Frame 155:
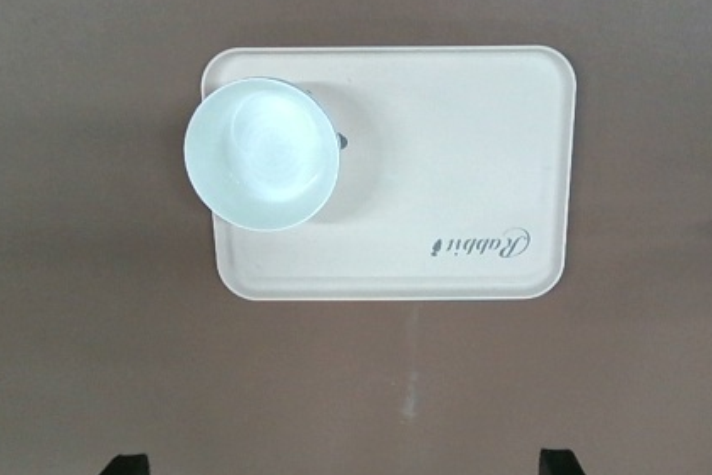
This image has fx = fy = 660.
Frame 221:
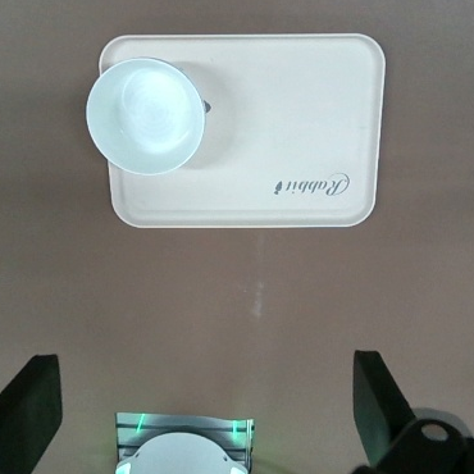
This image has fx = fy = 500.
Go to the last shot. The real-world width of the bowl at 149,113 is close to 12.0 centimetres.
